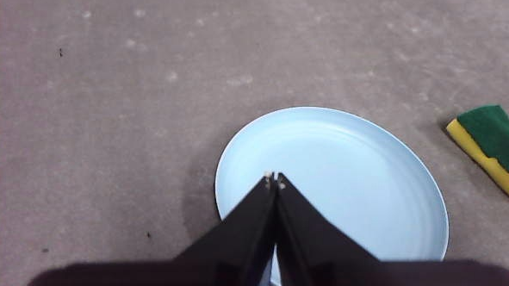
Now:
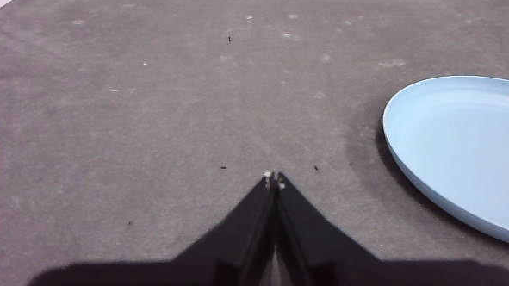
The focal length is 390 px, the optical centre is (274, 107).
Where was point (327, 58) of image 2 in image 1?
[174, 76]
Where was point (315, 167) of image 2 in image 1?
[148, 234]
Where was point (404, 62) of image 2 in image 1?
[252, 78]
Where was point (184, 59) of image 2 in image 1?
[1, 89]
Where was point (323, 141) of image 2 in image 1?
[159, 197]
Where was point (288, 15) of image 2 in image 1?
[134, 12]
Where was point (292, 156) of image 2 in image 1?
[124, 222]
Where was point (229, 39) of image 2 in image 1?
[60, 52]
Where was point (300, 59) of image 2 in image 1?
[143, 80]
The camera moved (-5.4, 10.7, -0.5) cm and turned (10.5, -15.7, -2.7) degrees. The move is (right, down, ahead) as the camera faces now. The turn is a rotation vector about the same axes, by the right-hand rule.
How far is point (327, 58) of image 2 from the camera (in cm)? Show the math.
In image 1: (174, 76)
Lens distortion: small
Corrected for the turn = (174, 76) rotated by (-10.5, 15.7, 2.7) degrees = (283, 146)
Disparity in y = 146 − 58 = 88 px
Pixels from centre = 146 − 107 = 39 px
Depth = (focal length × move down − pixels from centre × move ahead) ÷ disparity = (390 × 10.7 − 39 × (-0.5)) ÷ 88 = (4173 − (-19.5)) ÷ 88 = 4192.5 ÷ 88 = 47.6 cm
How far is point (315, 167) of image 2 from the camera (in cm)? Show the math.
In image 1: (148, 234)
Lens distortion: small
Corrected for the turn = (148, 234) rotated by (-10.5, 15.7, 2.7) degrees = (246, 306)
Disparity in y = 306 − 167 = 139 px
Pixels from centre = 306 − 107 = 199 px
Depth = (focal length × move down − pixels from centre × move ahead) ÷ disparity = (390 × 10.7 − 199 × (-0.5)) ÷ 139 = (4173 − (-99.5)) ÷ 139 = 4272.5 ÷ 139 = 30.7 cm
